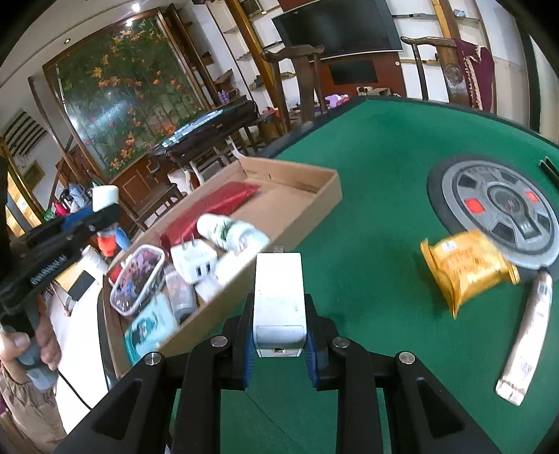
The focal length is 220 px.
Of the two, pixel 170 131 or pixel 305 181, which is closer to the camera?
pixel 305 181

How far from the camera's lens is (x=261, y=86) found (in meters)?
2.540

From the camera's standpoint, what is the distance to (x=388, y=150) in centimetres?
30.4

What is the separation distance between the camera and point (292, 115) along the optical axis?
226.9 cm

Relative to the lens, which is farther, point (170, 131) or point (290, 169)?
point (170, 131)

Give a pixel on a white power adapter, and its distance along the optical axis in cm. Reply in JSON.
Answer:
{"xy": [278, 303], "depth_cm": 9.4}

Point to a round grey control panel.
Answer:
[500, 210]

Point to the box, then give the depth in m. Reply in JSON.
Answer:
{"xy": [315, 203], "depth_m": 0.209}

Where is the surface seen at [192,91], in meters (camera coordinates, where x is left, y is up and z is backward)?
(1.259, 2.031, -2.598)

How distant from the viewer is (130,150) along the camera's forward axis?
223.3 cm

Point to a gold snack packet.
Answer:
(465,271)

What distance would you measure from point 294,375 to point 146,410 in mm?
116

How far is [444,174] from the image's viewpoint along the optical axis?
0.221 metres

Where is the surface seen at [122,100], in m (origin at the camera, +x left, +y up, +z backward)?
(2.001, 1.692, -1.918)

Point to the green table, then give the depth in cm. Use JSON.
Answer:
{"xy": [368, 182], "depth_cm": 25.9}

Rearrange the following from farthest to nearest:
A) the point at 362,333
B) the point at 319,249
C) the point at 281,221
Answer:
the point at 281,221
the point at 319,249
the point at 362,333

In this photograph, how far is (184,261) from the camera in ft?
0.656

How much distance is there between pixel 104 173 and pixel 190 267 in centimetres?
289.9

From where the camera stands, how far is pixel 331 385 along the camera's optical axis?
0.062 metres

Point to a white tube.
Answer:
[529, 339]

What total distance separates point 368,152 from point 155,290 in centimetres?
35.8

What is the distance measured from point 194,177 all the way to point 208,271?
229.3cm

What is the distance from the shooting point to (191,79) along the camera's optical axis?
8.179 ft
